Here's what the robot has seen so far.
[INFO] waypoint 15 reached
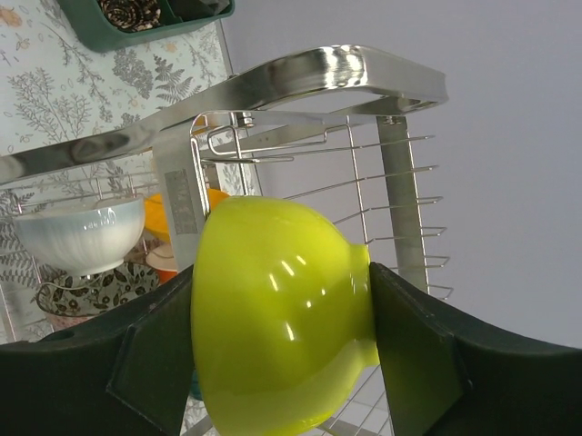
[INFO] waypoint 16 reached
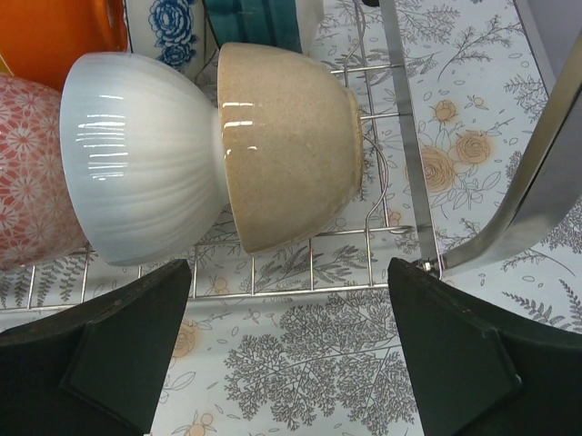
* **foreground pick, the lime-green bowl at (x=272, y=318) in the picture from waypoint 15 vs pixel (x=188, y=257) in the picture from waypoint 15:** the lime-green bowl at (x=272, y=318) in the picture from waypoint 15
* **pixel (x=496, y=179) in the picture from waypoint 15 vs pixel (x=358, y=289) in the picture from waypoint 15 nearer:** pixel (x=358, y=289) in the picture from waypoint 15
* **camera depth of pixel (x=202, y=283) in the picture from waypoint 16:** 11.0in
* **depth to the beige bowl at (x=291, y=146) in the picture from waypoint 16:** 6.0in
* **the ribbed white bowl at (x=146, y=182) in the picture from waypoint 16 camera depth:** 6.2in
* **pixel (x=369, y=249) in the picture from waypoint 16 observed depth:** 10.4in
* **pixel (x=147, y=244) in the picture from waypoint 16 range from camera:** 6.8in
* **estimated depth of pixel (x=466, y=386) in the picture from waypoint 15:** 2.5in
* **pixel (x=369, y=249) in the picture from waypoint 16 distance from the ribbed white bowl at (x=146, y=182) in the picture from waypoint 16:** 6.5in
